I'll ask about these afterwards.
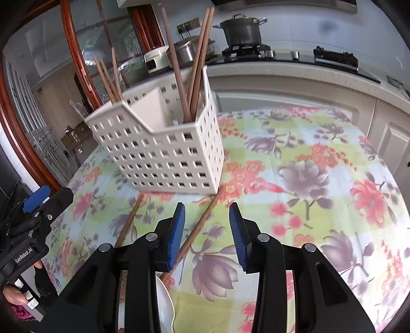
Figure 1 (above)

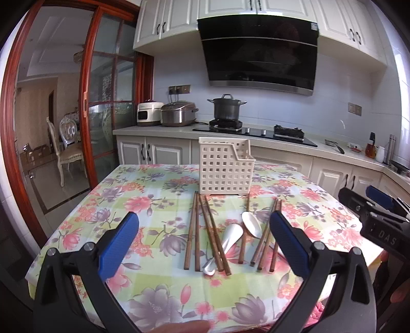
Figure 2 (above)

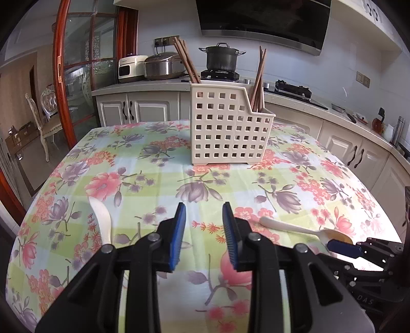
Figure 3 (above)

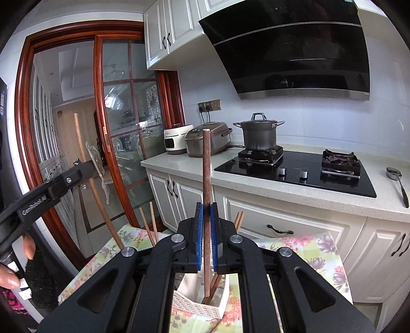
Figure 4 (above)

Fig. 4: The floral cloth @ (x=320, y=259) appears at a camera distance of 12.2in.
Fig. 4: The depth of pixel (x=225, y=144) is 45.9in.
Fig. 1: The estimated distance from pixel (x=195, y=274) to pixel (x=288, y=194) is 5.8in.
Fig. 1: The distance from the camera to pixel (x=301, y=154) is 8.8in.
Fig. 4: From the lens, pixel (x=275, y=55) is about 25.1in away.
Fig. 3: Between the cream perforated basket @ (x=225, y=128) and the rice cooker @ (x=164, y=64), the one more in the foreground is the cream perforated basket.
